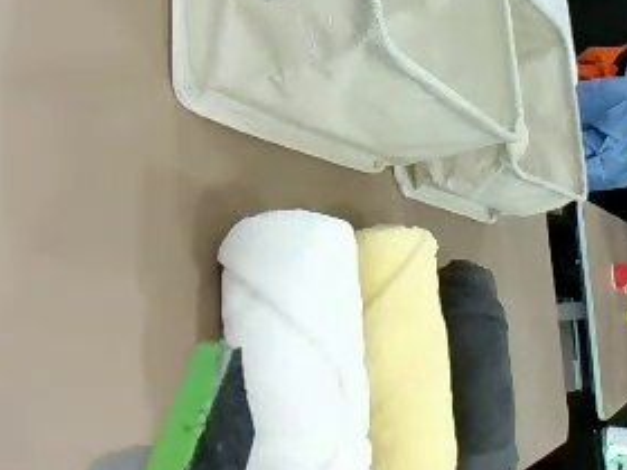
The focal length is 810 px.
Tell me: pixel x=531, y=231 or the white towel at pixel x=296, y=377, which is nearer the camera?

white towel at pixel x=296, y=377

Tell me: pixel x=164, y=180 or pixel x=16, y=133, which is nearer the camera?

pixel x=16, y=133

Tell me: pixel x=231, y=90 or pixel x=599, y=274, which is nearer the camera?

pixel x=231, y=90

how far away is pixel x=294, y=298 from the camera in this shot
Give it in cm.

45.1

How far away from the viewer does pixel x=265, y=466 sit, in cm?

44.1

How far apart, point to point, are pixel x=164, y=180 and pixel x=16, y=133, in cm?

11.0

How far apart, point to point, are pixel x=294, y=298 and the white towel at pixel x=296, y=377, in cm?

4.3

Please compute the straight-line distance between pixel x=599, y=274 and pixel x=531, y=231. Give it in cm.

100.1

